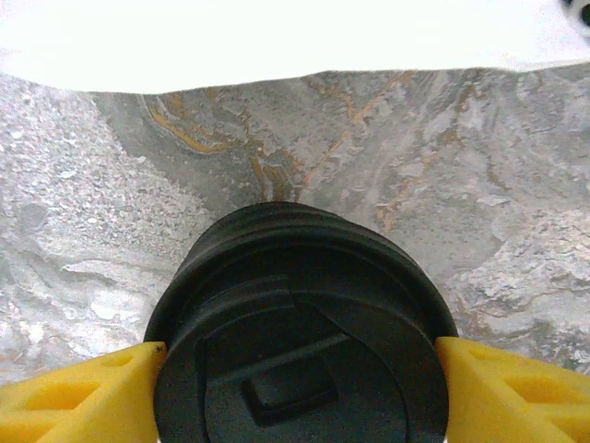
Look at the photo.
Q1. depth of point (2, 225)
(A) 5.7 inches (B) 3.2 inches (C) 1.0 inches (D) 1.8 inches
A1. (A)

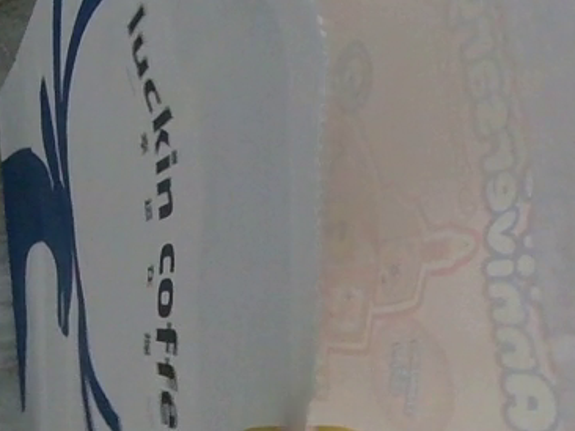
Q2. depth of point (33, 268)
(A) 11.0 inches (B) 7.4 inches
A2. (A)

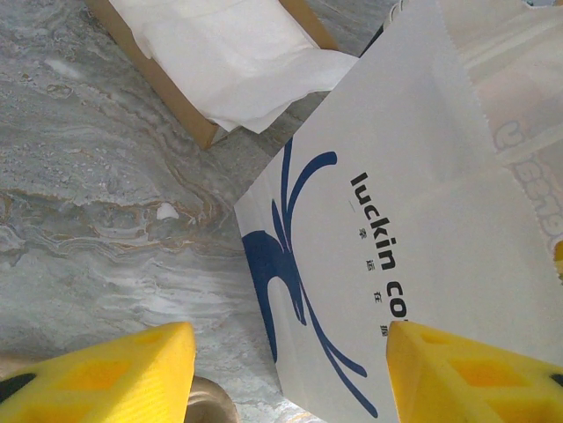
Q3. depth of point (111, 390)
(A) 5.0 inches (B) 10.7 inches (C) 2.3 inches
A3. (C)

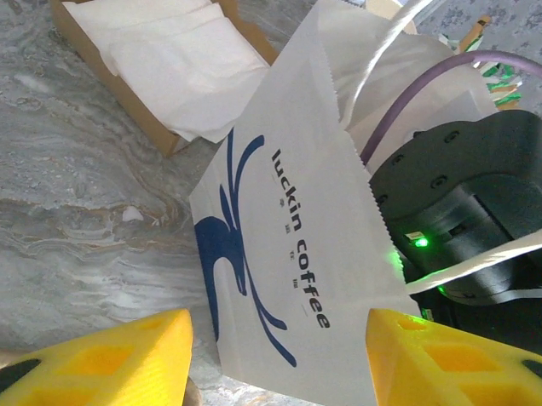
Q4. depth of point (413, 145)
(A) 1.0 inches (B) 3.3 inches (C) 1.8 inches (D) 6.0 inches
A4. (D)

